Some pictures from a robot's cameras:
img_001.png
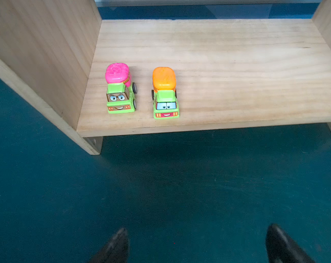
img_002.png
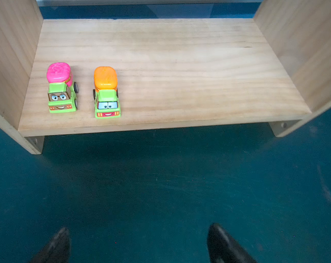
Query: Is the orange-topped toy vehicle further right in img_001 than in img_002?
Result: yes
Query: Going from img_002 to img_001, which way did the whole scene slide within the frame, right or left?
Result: right
